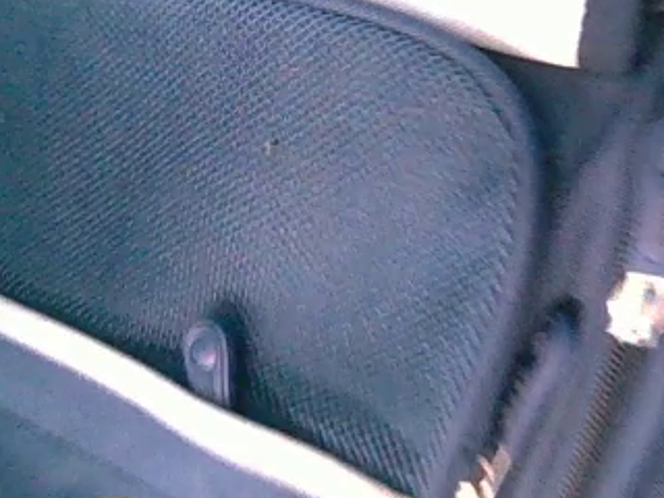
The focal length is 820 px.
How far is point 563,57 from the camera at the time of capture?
153 millimetres

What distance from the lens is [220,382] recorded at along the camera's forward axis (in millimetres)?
191

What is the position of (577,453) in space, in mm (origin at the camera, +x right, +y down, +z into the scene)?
(48, 41, 156)

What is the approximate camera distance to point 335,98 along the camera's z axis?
0.174 m

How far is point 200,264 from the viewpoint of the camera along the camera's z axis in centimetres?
19.7

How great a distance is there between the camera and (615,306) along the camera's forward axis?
150mm

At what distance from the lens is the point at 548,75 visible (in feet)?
0.519

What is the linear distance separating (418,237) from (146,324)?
0.079 m

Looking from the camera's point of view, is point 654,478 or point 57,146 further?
point 57,146

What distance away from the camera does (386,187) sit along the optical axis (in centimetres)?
16.8

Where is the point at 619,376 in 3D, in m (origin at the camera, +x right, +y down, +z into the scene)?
(0.056, 0.025, 0.152)

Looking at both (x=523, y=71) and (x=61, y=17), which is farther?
(x=61, y=17)

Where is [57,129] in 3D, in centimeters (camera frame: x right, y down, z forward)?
(-7.1, -3.1, 22.3)

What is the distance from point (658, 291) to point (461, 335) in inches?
1.52

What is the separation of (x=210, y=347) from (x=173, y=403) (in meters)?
0.017

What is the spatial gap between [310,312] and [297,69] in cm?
5.3

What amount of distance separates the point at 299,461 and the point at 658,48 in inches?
4.41

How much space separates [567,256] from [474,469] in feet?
0.151

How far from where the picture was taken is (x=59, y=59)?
0.221 m

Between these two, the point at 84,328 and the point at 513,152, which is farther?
the point at 84,328

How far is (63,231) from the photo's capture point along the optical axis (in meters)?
0.225
